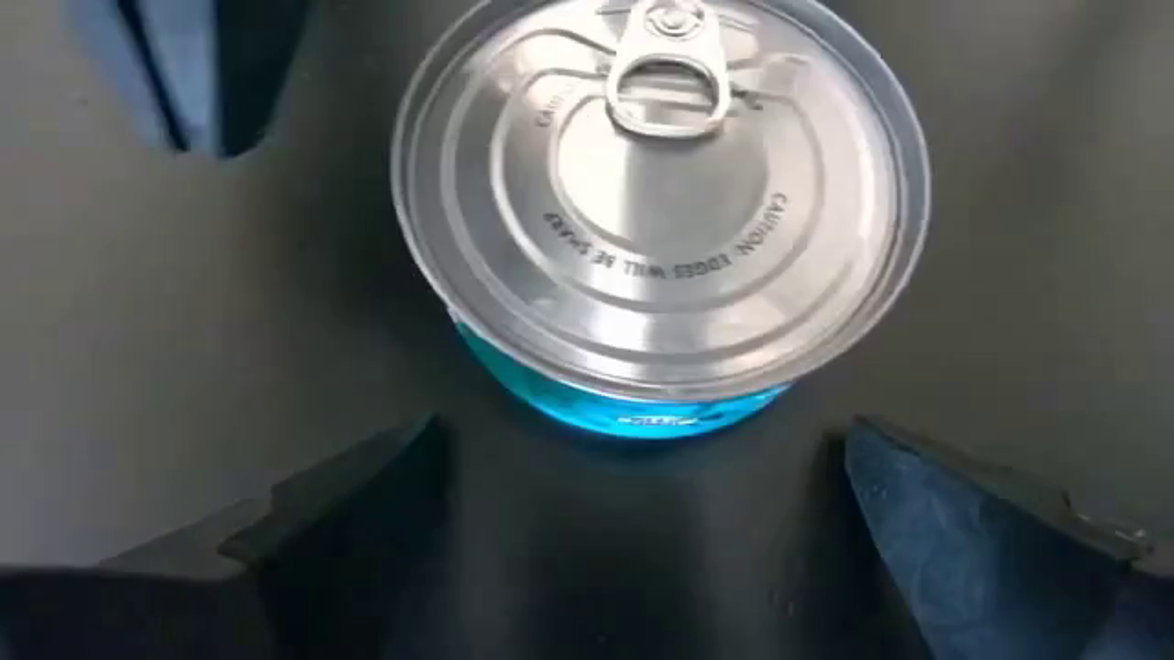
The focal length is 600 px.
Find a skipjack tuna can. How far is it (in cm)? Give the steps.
Pixel: (664, 209)
Opposite edges: (398, 220), (927, 220)
Span in the image = 927 − 398 = 529 px
Physical span ≈ 7.5 cm
Distance from the camera = focal length × physical span / span in the image = 600 × 7.5 / 529 = 8.5 cm
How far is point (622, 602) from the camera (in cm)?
9.6
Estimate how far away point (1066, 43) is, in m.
0.13
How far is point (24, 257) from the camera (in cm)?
11.1
